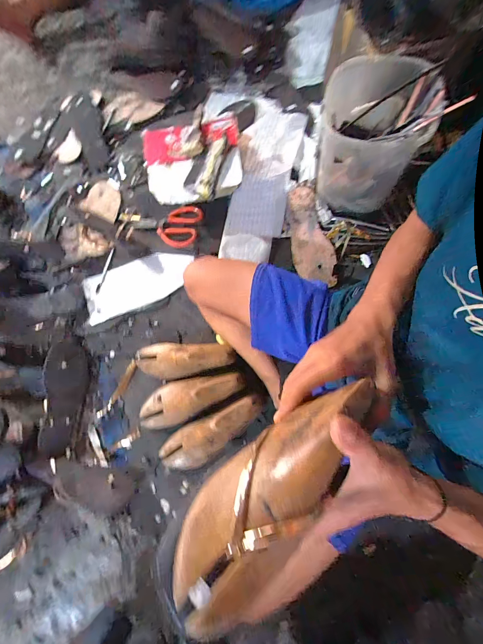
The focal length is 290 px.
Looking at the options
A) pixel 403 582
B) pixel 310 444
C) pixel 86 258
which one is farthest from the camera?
pixel 86 258

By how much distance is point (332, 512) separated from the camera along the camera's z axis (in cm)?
22.7

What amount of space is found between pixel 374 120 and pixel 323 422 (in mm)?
689

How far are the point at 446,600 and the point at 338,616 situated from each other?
19.9 centimetres

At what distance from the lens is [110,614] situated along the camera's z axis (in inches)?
21.33

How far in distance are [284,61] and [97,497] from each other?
4.137 ft

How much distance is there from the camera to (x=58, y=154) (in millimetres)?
848

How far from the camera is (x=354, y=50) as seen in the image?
59.1 centimetres

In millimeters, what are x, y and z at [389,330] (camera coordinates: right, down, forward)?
(164, 9, 317)

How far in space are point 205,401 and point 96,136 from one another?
83.5 cm

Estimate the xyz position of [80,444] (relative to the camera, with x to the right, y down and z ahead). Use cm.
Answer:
(-36.0, 27.4, 64.0)

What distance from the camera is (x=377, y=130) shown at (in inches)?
25.22

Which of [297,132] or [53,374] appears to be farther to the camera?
[297,132]

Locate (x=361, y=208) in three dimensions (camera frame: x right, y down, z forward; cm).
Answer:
(29.2, -27.6, 69.5)

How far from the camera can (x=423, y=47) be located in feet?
1.75

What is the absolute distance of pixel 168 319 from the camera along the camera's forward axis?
69.2 centimetres

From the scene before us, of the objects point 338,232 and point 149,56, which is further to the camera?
point 149,56

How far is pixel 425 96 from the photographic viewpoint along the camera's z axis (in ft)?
1.74

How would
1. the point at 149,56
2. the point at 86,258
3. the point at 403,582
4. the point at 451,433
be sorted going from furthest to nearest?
1. the point at 149,56
2. the point at 86,258
3. the point at 403,582
4. the point at 451,433

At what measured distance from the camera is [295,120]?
78.2 cm

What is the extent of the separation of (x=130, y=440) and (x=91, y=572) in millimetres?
262

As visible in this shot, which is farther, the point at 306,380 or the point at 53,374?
the point at 53,374

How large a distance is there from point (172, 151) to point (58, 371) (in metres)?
0.58
